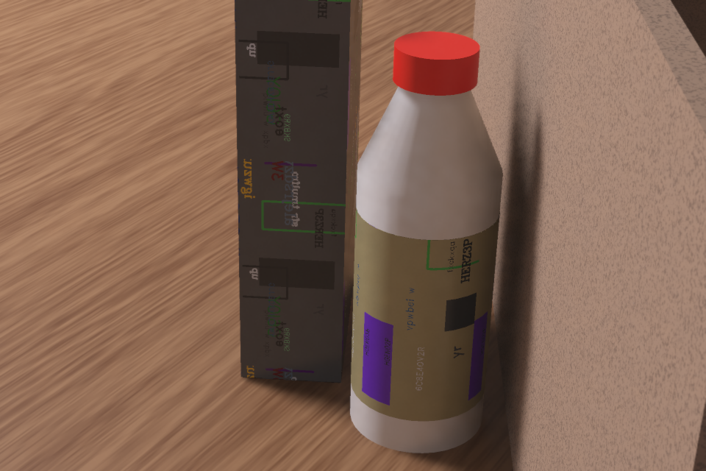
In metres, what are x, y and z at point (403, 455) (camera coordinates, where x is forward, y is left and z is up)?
(0.501, -0.019, -0.085)

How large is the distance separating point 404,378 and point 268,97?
0.383 ft

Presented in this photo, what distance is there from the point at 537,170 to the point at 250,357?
0.509 ft

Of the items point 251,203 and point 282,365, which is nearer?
point 251,203

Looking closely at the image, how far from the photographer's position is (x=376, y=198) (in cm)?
46.2

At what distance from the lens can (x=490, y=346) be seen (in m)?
0.572

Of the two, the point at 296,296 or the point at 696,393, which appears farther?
the point at 296,296

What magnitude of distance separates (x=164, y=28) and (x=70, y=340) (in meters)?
0.428

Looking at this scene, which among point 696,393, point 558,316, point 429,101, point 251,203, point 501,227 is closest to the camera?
point 696,393

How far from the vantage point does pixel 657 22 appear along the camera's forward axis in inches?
10.83

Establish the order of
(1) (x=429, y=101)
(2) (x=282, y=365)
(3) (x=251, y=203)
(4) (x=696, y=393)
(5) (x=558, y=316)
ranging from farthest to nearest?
1. (2) (x=282, y=365)
2. (3) (x=251, y=203)
3. (1) (x=429, y=101)
4. (5) (x=558, y=316)
5. (4) (x=696, y=393)

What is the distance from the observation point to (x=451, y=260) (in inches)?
18.29

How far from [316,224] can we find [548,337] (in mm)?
132

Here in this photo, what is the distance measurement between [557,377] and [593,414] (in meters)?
0.064

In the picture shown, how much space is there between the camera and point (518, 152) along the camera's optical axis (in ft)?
1.706

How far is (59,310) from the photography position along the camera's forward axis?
59.0 cm

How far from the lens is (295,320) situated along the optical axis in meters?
0.530

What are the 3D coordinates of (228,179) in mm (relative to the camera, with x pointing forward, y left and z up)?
(720, 69, 31)

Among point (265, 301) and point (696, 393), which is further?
point (265, 301)

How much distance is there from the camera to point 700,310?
0.220 meters

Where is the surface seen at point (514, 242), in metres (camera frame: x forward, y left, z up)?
(0.521, -0.065, -0.003)

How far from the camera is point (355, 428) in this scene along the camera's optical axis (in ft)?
1.692

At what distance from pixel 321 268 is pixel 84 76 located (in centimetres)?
39.3
